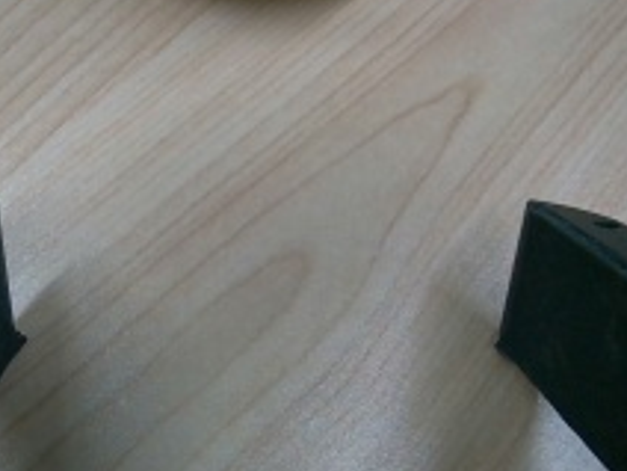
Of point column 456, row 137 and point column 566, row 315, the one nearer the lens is point column 566, row 315.
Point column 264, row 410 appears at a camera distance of 9.7 cm.
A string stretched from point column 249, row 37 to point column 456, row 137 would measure 4.5 cm.
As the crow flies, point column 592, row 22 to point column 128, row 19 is 9.5 cm.
